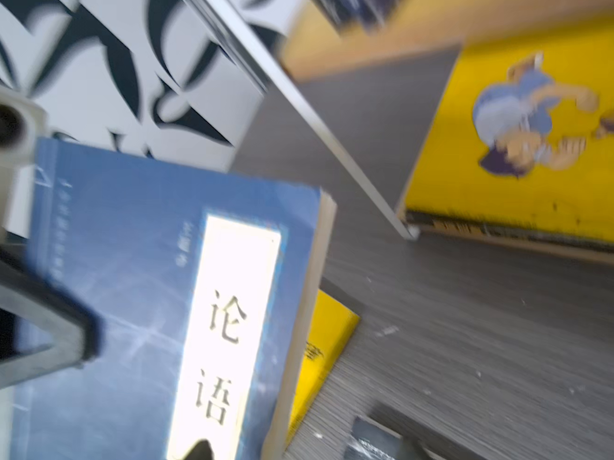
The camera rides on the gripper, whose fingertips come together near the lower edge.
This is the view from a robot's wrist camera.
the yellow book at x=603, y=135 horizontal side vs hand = right
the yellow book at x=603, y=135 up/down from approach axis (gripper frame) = up: 0.071m
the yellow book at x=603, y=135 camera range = 0.197m
